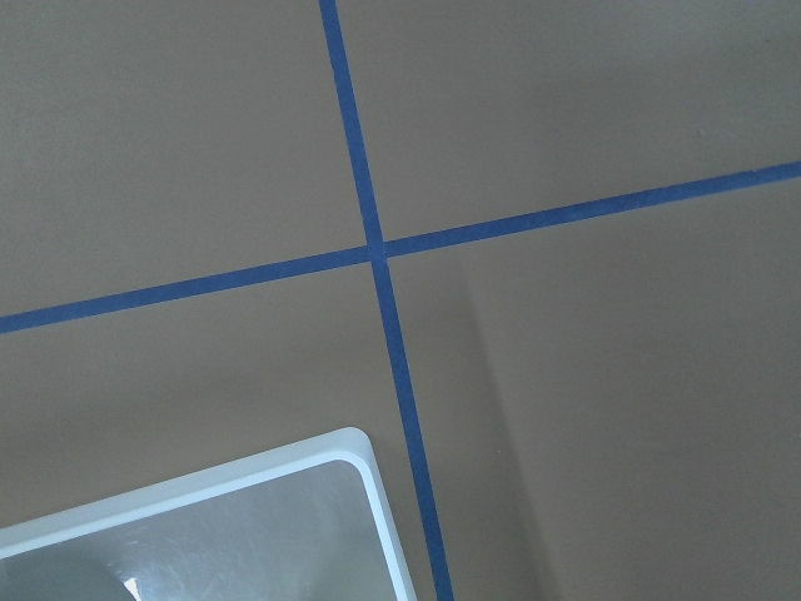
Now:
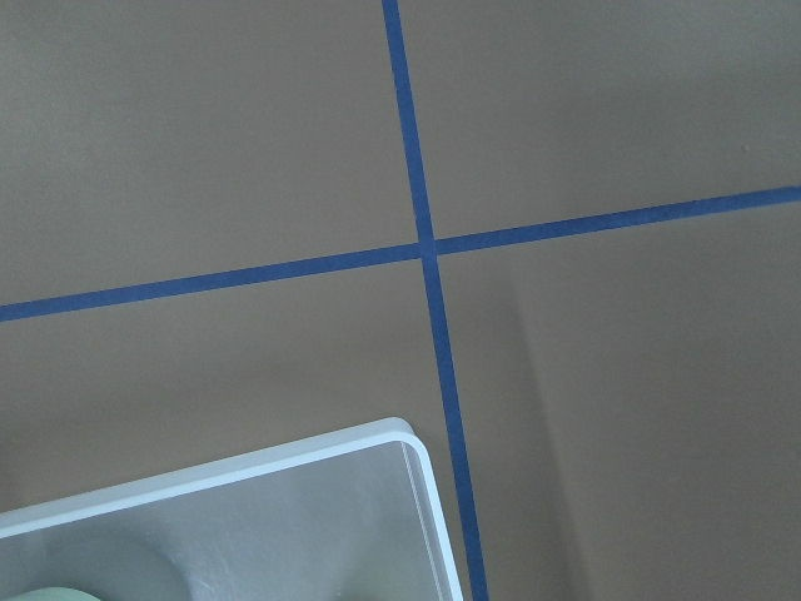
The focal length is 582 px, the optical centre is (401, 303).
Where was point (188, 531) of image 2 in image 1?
[143, 554]
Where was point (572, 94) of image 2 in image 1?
[520, 84]
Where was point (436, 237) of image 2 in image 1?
[385, 239]
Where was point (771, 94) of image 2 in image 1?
[725, 76]
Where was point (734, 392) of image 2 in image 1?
[696, 385]
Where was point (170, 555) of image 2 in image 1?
[126, 579]
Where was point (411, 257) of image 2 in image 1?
[360, 260]
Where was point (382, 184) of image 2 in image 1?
[326, 186]
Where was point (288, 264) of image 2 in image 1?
[232, 274]
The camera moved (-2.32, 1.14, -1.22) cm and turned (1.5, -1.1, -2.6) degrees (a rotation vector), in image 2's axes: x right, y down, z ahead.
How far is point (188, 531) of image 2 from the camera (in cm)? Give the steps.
Same point in image 1: (143, 554)
Lens distortion: small
With the camera's turn undone = (143, 554) rotated by (-1.5, 1.1, 2.6) degrees = (142, 558)
Parallax in x = 142 - 188 = -46 px
Pixels from centre = 142 - 401 = -259 px
Depth = (focal length * move right - pixels from centre * move ahead) / parallax = (582 * (-2.32) - (-259) * (-1.22)) / (-46) = (-1350.24 - 315.98) / (-46) = -1666.22 / (-46) = 36.2 cm
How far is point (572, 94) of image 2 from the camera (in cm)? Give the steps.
Same point in image 1: (520, 84)
Lens distortion: small
With the camera's turn undone = (520, 84) rotated by (-1.5, 1.1, 2.6) degrees = (540, 106)
Parallax in x = 540 - 572 = -32 px
Pixels from centre = 540 - 401 = 139 px
Depth = (focal length * move right - pixels from centre * move ahead) / parallax = (582 * (-2.32) - 139 * (-1.22)) / (-32) = (-1350.24 - (-169.58)) / (-32) = -1180.66 / (-32) = 36.9 cm
